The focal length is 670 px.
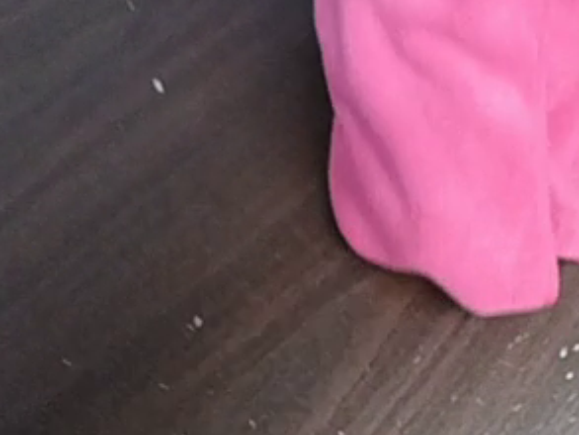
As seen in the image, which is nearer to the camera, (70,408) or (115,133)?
(70,408)

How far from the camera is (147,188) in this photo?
0.918 feet

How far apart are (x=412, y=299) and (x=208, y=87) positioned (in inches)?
5.21

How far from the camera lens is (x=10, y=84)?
29.8 centimetres

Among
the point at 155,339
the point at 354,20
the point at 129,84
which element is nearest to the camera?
the point at 354,20

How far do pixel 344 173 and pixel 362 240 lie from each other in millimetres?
28

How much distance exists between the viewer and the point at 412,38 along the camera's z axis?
0.23 meters

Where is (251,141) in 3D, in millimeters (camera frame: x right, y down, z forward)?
(-17, -34, 291)

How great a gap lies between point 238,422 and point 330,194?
4.04 inches

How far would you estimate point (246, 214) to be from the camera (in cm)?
27.8

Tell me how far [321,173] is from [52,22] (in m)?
0.16

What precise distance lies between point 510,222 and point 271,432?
122mm

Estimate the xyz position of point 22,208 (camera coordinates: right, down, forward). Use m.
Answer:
(-0.116, -0.004, 0.273)

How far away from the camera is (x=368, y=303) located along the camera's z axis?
26.5 cm

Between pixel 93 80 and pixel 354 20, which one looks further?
pixel 93 80

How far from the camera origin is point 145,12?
318 millimetres

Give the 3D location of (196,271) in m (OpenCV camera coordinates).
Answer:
(-0.038, 0.022, 0.267)

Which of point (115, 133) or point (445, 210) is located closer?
point (445, 210)

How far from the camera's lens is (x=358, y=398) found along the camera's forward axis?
250mm

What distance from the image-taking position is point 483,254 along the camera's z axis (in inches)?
9.86

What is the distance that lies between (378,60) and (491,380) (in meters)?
0.13

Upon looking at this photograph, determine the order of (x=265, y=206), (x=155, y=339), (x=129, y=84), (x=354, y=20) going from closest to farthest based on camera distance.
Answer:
1. (x=354, y=20)
2. (x=155, y=339)
3. (x=265, y=206)
4. (x=129, y=84)

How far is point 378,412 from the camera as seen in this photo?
0.25m
